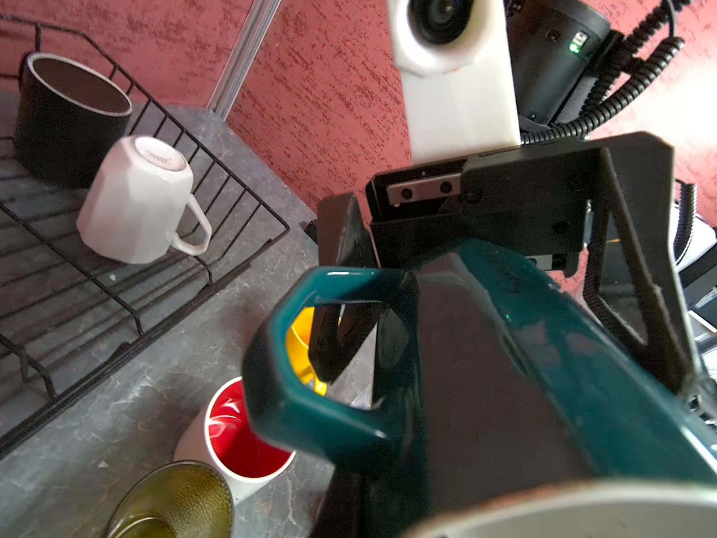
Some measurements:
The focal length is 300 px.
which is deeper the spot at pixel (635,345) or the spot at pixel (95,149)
spot at pixel (95,149)
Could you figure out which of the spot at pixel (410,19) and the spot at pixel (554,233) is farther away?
spot at pixel (554,233)
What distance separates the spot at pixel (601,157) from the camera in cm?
10.5
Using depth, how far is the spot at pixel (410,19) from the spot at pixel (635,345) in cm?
11.7
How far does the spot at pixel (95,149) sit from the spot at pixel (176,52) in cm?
37.2
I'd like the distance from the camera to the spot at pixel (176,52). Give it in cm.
59.8
